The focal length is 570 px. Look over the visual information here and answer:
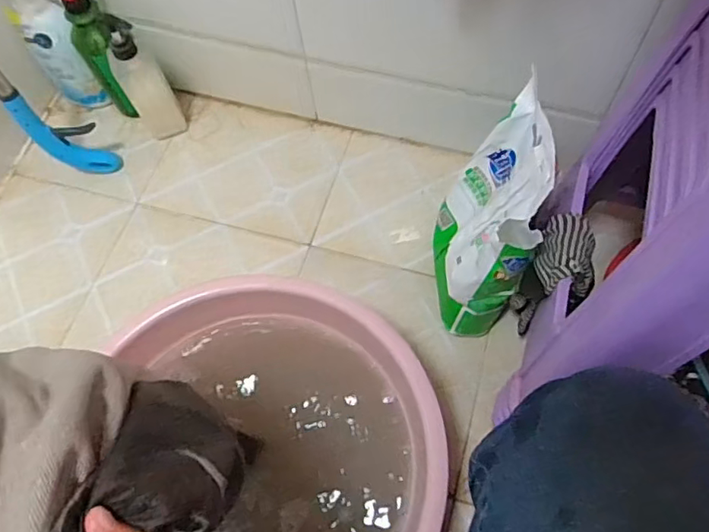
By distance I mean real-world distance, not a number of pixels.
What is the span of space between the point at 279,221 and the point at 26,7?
0.499m

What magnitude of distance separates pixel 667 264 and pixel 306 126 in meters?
0.735

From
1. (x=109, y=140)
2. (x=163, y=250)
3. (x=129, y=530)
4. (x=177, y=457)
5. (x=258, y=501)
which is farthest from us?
(x=109, y=140)

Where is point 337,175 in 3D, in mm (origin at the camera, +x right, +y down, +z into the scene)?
(-27, -149, 943)

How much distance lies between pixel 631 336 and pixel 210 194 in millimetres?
696

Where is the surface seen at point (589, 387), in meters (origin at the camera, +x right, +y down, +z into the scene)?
(0.162, 0.084, 0.380)

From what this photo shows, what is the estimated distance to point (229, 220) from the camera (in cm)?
92.2

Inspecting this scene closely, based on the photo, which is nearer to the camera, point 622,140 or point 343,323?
point 622,140

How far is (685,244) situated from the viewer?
37.1 cm

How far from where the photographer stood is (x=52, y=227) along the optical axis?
939 mm

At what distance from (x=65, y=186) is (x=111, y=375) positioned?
72.3 cm

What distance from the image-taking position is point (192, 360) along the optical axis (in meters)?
0.707

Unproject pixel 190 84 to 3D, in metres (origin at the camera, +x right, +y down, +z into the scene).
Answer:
(-0.286, -0.318, 1.016)

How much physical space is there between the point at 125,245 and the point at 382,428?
1.719 ft

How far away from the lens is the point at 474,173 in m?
0.759

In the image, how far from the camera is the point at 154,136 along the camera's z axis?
101.2 centimetres

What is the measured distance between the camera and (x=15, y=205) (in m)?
0.973

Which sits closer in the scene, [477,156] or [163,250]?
[477,156]

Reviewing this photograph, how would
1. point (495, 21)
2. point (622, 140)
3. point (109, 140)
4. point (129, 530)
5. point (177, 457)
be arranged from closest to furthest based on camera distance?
point (129, 530)
point (177, 457)
point (622, 140)
point (495, 21)
point (109, 140)

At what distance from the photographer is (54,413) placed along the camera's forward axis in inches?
12.64

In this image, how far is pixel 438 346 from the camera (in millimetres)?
822

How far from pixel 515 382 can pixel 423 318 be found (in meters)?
0.202

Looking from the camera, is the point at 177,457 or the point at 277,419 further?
the point at 277,419
